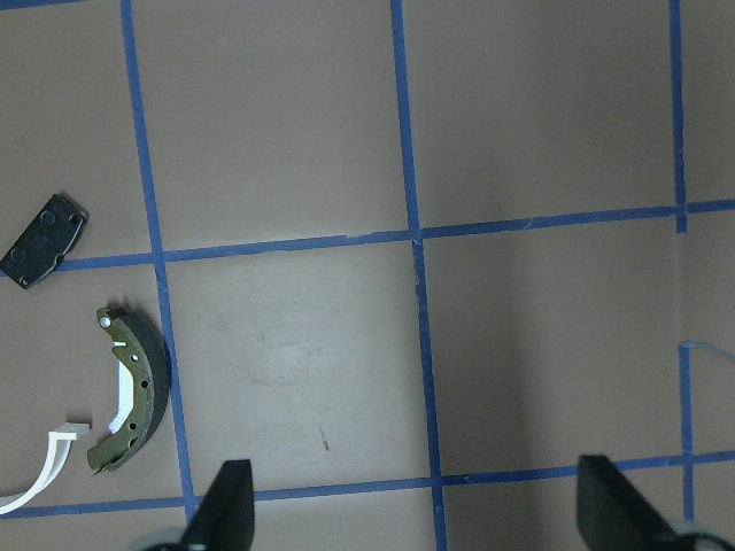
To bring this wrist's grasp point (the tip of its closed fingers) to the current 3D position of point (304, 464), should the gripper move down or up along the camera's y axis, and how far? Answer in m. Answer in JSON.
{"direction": "down", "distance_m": 0.122}

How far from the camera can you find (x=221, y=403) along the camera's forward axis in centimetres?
50.7

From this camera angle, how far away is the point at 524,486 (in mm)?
512

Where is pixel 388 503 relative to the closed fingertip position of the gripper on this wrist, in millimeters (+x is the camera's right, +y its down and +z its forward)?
(5, 161, 355)

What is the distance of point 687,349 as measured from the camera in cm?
49.6

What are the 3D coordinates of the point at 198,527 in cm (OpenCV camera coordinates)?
(-3.6, 5.3, 11.2)

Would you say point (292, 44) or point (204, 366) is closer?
point (292, 44)

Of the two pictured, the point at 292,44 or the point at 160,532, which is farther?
the point at 160,532

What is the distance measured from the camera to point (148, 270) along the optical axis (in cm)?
49.5

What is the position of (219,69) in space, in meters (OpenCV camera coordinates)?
(-0.135, -0.186, 0.476)

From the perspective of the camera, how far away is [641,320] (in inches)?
19.45

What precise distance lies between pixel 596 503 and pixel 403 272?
366mm

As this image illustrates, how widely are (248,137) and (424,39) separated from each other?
179mm

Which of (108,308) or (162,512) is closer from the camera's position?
(108,308)

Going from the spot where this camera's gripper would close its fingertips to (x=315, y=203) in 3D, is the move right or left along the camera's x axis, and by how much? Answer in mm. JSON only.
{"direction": "left", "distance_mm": 63}

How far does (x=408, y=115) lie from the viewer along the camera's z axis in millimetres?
478

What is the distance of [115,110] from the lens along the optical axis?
48.1cm

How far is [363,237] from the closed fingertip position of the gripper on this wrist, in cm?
34.3

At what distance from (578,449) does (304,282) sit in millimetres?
304

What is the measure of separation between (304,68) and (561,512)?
1.579 ft

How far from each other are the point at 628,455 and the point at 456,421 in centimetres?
16.8

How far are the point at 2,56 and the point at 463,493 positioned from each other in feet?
1.925

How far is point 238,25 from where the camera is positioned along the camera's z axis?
47.2 cm

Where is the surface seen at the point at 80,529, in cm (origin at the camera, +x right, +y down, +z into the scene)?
(-28.5, 24.8, 52.2)

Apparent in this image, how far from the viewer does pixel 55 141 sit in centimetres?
48.4
